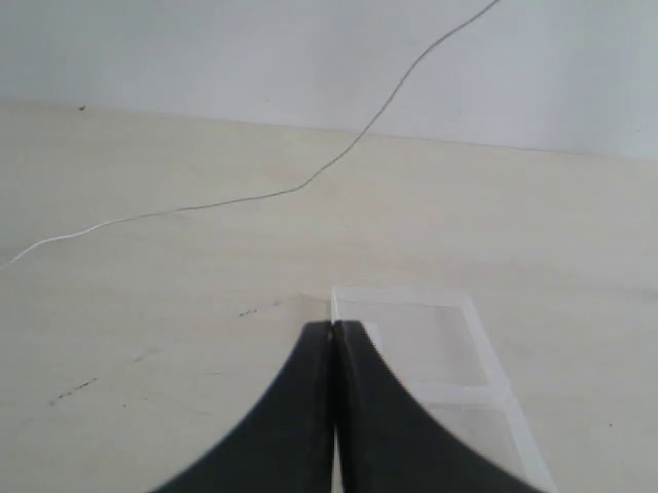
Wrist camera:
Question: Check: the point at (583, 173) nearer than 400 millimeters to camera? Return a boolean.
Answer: False

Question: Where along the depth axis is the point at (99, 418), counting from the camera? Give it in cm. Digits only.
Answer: 29.6

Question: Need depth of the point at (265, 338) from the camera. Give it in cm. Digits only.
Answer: 36.0

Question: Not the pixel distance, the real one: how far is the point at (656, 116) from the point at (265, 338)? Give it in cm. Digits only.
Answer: 62.1

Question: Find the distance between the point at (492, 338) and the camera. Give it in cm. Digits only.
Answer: 38.5

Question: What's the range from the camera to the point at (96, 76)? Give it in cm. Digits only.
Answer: 64.1

